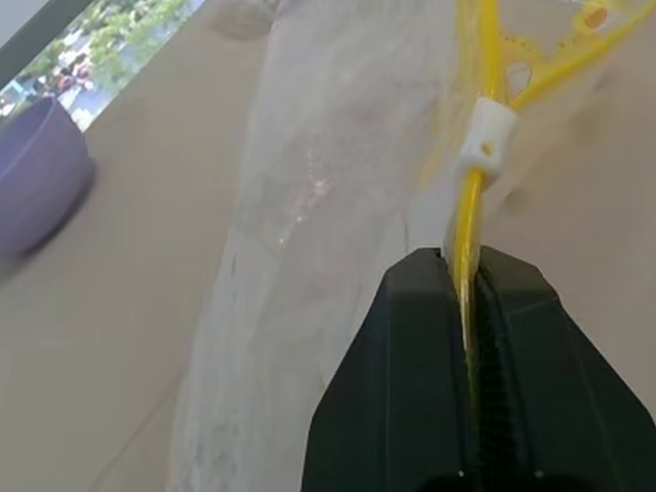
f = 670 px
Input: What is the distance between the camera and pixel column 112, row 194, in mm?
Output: around 431 mm
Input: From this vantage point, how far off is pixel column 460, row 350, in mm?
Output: around 69 mm
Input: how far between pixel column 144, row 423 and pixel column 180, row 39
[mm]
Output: around 431 mm
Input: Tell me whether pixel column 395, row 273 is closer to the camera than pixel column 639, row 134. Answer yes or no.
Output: yes
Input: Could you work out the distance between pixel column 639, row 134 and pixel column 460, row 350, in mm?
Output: around 129 mm
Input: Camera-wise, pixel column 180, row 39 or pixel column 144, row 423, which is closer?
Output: pixel column 144, row 423
